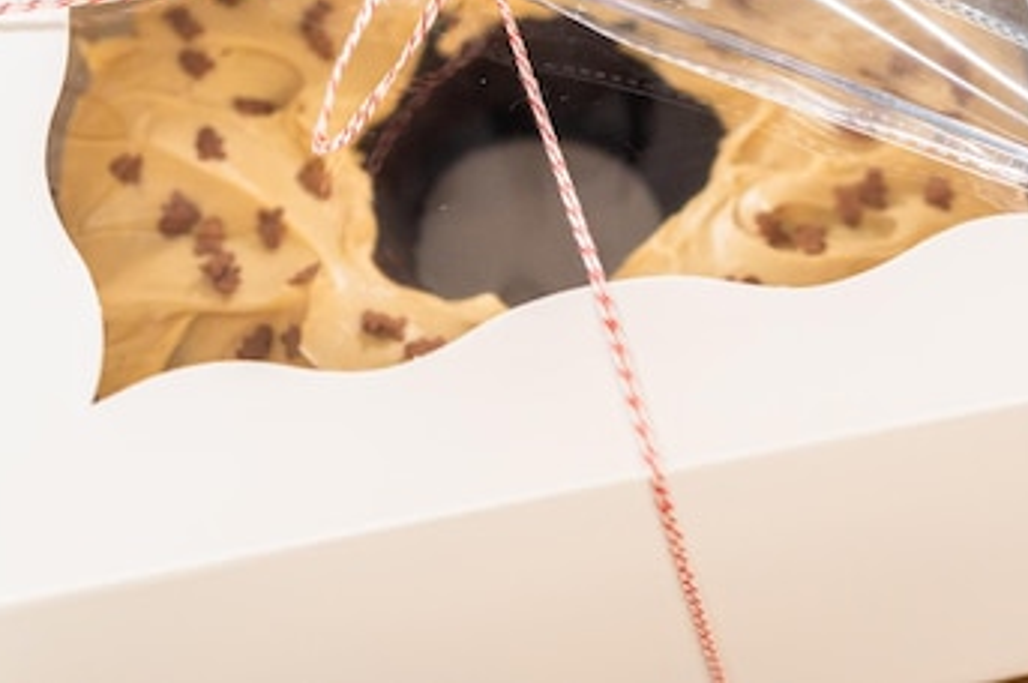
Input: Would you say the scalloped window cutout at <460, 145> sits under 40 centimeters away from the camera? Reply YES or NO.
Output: NO
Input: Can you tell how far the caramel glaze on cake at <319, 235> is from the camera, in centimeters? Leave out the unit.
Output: 72.5
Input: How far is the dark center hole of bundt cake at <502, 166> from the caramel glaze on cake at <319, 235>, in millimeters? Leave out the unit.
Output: 38
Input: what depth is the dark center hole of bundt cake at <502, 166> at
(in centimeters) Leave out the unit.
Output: 72.9
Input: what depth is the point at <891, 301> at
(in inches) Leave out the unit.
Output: 27.8
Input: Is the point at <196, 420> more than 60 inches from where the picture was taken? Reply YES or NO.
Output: NO
